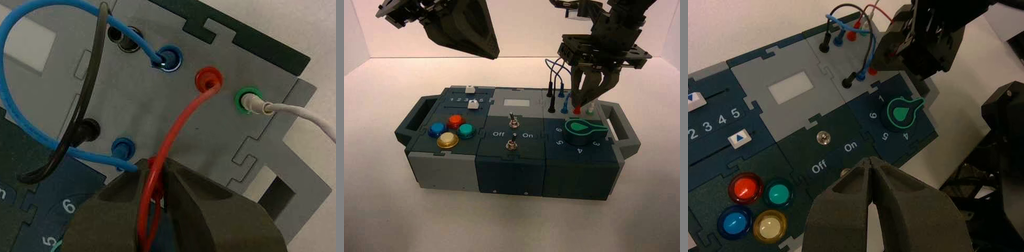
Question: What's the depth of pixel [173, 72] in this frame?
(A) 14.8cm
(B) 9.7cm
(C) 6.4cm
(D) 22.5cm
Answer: A

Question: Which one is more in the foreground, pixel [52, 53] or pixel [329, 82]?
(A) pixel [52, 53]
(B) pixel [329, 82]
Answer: A

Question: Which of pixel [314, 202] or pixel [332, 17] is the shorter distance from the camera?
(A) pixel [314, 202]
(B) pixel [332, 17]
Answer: A

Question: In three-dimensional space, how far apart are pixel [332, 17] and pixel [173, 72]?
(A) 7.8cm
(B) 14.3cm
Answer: B

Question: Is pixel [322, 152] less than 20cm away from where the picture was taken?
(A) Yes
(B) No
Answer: B

